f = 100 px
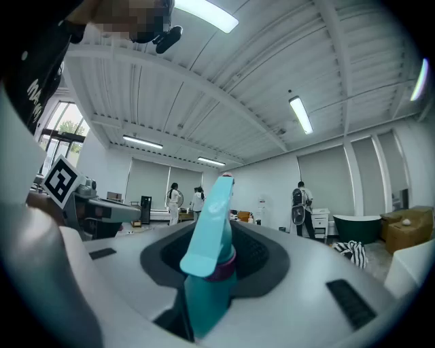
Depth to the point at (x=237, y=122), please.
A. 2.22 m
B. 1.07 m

A.

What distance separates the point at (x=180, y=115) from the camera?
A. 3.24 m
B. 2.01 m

B.

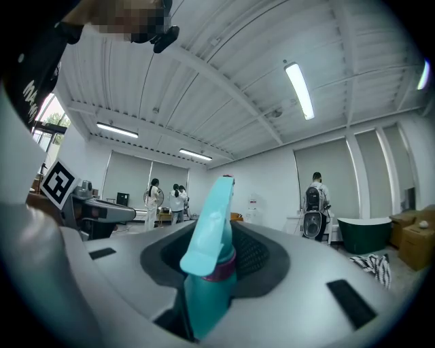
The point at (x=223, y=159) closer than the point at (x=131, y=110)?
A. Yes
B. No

B.

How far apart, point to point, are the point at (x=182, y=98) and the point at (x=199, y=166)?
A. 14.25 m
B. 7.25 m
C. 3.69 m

C.

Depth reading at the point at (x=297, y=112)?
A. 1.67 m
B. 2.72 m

A.

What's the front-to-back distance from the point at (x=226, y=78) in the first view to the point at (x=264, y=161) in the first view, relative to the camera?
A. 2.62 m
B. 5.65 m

A.

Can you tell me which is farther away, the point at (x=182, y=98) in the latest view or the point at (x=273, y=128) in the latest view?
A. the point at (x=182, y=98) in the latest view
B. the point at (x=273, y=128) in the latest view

B.

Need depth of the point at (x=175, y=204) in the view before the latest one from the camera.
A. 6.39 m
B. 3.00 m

B.

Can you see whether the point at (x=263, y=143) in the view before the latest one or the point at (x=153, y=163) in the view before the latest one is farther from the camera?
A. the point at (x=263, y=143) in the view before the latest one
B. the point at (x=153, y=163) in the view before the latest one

B.

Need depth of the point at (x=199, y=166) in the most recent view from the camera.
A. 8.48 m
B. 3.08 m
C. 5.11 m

C.

